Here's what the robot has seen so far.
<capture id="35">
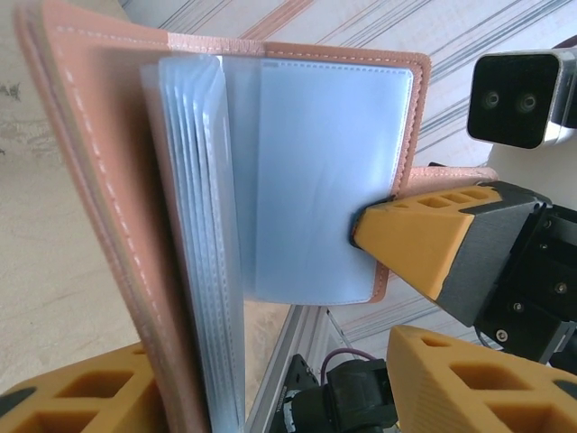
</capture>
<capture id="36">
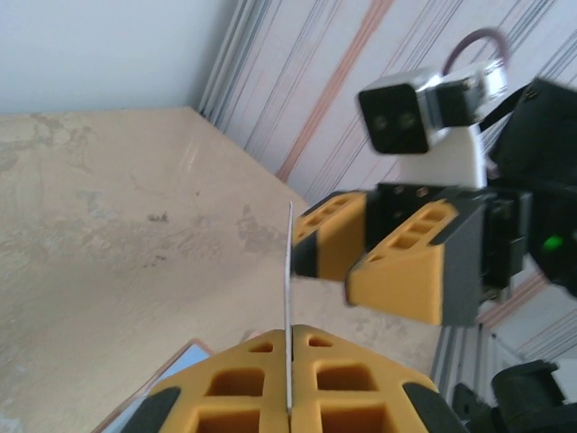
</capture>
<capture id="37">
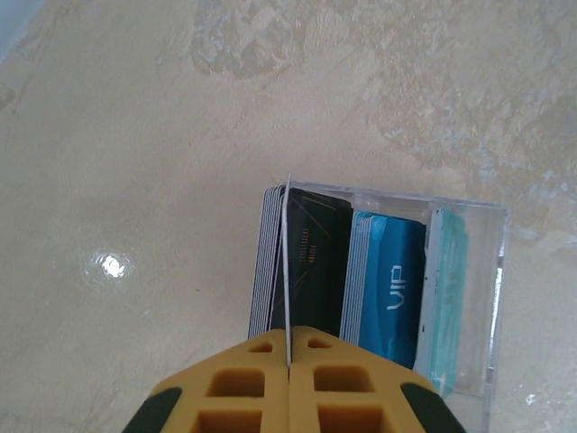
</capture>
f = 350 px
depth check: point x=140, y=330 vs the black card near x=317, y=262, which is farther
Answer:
Point x=140, y=330.
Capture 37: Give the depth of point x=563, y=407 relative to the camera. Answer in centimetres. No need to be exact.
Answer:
19 centimetres.
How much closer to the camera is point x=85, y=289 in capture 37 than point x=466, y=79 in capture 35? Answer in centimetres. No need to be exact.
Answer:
34 centimetres.
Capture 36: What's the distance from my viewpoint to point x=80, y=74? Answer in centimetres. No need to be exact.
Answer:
63 centimetres.
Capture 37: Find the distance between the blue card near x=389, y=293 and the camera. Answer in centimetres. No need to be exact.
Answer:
16 centimetres.
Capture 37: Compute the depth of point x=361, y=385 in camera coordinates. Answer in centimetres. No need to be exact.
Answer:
7 centimetres.
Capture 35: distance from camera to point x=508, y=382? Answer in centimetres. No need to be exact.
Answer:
7 centimetres.
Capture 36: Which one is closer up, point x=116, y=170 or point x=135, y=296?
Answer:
Point x=135, y=296.
